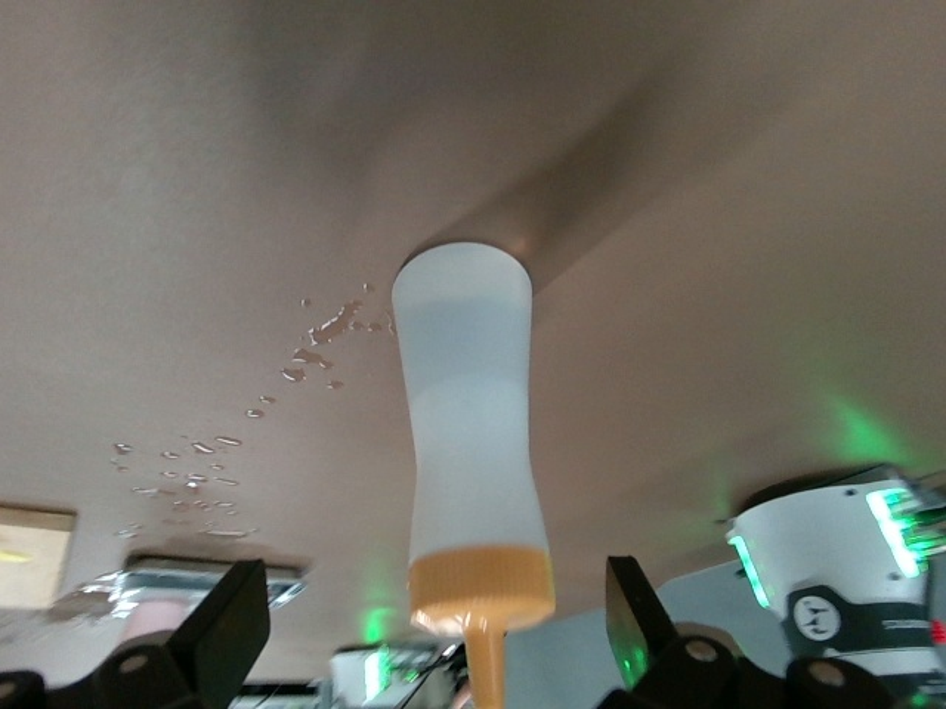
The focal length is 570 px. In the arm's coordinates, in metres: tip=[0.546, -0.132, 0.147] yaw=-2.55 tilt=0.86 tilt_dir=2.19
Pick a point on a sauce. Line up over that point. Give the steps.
Sauce: pixel (466, 429)
Spot straight below the gripper: (436, 203)
Gap right in the image ≈ 0.008 m
Gap up in the image ≈ -0.036 m
Image right, in the arm's axes = (cos(yaw), sin(yaw)) = (cos(-2.55), sin(-2.55)) = (-0.830, -0.558)
Image up, in the arm's axes = (-sin(yaw), cos(yaw)) = (0.558, -0.830)
Move = gap right · image right + gap up · image up = 0.008 · (-0.830, -0.558) + (-0.036) · (0.558, -0.830) = (-0.027, 0.025) m
Target = tip + move = (0.546, -0.132) + (-0.027, 0.025) = (0.519, -0.107) m
Distance to move = √((-0.027)² + 0.025²) = 0.037 m
Lined up before the move (within 0.02 m)? 0.037 ≥ 0.02, so no
